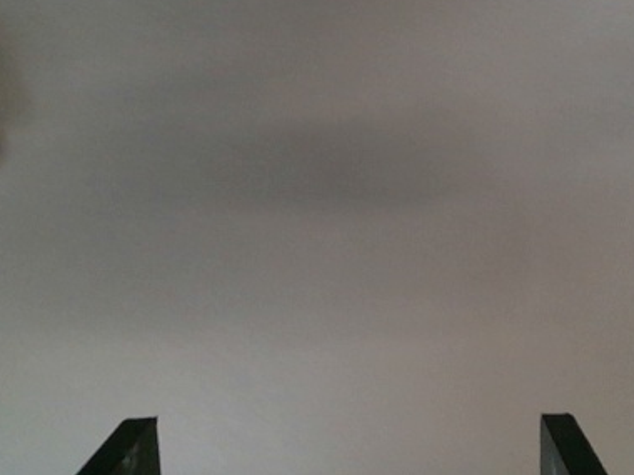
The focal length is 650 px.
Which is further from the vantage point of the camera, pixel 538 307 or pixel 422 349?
pixel 422 349

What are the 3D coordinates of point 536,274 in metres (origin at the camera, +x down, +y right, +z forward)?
(0.017, 0.102, 0.293)

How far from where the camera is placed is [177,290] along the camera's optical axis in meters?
0.342

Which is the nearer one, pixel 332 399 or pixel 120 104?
pixel 120 104

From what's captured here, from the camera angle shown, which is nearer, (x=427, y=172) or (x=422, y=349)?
(x=427, y=172)

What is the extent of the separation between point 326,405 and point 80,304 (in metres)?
0.144

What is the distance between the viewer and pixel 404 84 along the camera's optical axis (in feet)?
0.826

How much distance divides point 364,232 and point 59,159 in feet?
0.470

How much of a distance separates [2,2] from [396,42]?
159 millimetres

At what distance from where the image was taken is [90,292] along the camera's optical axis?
355 mm

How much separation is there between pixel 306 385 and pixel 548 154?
0.189m

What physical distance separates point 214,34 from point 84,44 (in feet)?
0.184

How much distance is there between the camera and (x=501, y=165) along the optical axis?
10.43 inches

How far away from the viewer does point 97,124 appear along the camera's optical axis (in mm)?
292

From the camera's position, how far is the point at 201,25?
255 mm

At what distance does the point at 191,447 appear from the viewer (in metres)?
0.421

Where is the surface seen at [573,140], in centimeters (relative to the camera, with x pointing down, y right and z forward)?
(-3.9, 10.4, 25.1)

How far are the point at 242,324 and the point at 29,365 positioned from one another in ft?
0.463

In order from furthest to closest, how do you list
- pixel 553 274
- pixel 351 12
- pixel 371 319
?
pixel 371 319, pixel 553 274, pixel 351 12

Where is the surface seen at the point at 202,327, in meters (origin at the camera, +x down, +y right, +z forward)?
(0.047, -0.059, 0.355)

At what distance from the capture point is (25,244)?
0.343m

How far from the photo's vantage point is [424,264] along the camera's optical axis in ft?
0.992

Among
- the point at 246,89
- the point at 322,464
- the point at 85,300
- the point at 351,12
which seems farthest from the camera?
the point at 322,464
